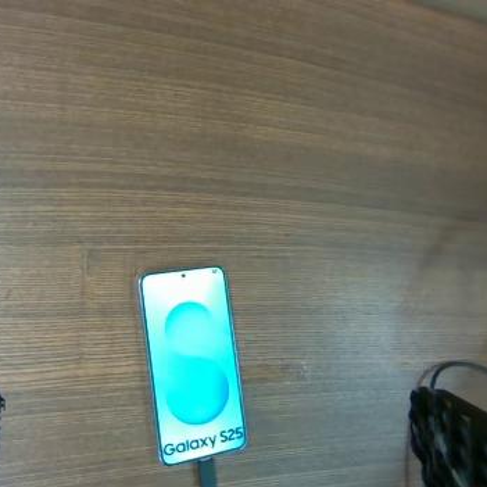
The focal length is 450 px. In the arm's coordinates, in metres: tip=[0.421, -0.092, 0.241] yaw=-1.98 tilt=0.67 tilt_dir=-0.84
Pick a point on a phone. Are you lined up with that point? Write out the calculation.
Phone: pixel (186, 300)
Going straight down, the gripper lands at: (103, 343)
Gap right in the image: about 0.061 m
Gap up in the image: about 0.033 m
Image right, in the arm's axes = (cos(yaw), sin(yaw)) = (cos(-1.98), sin(-1.98)) = (-0.398, -0.917)
Image up, in the arm's axes = (-sin(yaw), cos(yaw)) = (0.917, -0.398)
Move = gap right * image right + gap up * image up = 0.061 * (-0.398, -0.917) + 0.033 * (0.917, -0.398) = (0.006, -0.069) m
Target = tip + move = (0.421, -0.092) + (0.006, -0.069) = (0.427, -0.161) m
Length of the move = sqrt(0.006^2 + (-0.069)^2) = 0.069 m
Lined up (within 0.02 m)? 0.069 >= 0.02, so no
